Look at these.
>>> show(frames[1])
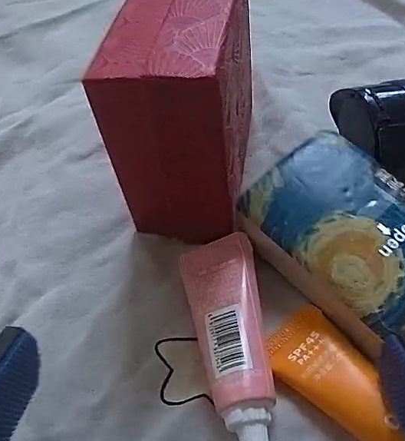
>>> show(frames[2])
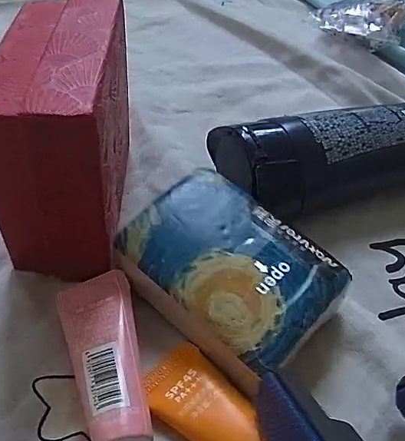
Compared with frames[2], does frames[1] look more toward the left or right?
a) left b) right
a
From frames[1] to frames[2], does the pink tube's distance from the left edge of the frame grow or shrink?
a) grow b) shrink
b
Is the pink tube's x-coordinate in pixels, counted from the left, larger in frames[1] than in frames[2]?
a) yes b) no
a
